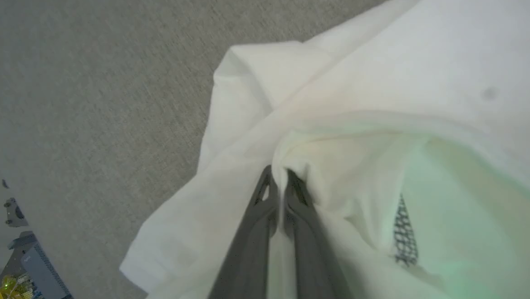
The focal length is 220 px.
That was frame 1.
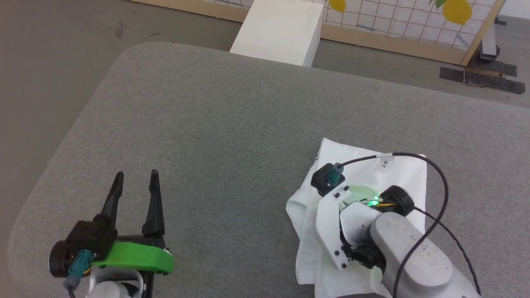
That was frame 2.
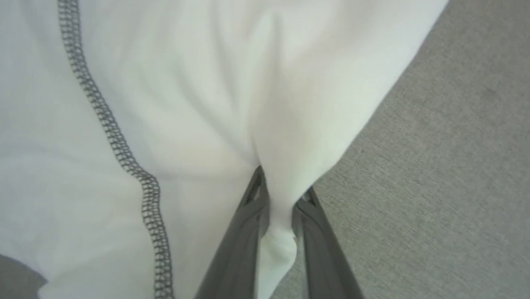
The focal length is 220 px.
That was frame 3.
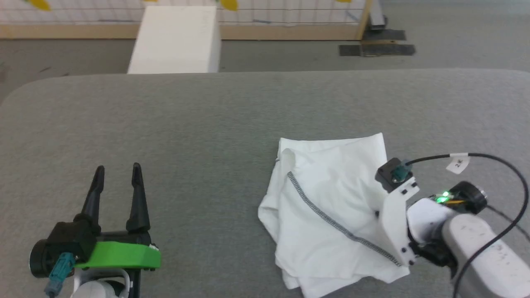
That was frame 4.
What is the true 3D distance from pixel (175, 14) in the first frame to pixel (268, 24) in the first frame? Somewhere around 1.8 in.
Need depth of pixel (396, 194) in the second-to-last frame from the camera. Roughly 4.6 in.
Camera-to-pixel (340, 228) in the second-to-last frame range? Pixel (340, 228) in the second-to-last frame sits about 4.6 in away.
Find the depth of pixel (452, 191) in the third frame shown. Maybe 4.6 in.
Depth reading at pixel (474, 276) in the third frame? It's 4.7 in away.
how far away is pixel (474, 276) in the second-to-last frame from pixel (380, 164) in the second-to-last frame Estimated: 3.4 in.
